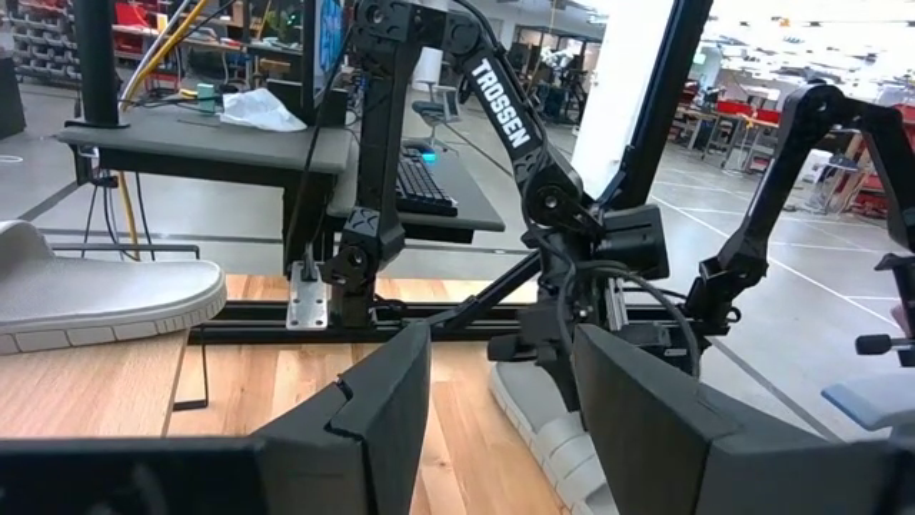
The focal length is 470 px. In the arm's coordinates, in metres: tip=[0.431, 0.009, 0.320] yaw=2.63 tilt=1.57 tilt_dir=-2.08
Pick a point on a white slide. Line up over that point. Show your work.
White slide: pixel (77, 302)
Spot straight below the gripper: below the image
Error right in the image ≈ -0.268 m
Error up in the image ≈ 0.194 m
Image right, in the arm's axes = (cos(yaw), sin(yaw)) = (cos(2.63), sin(2.63)) = (-0.872, 0.490)
Image up, in the arm's axes = (-sin(yaw), cos(yaw)) = (-0.490, -0.872)
Move = error right × image right + error up × image up = -0.268 × (-0.872, 0.490) + 0.194 × (-0.490, -0.872) = (0.139, -0.300) m
Target = tip + move = (0.431, 0.009) + (0.139, -0.300) = (0.570, -0.291) m
Length of the move = √(0.139² + (-0.300)²) = 0.331 m
Already lined up (within 0.02 m)? 0.331 ≥ 0.02, so no
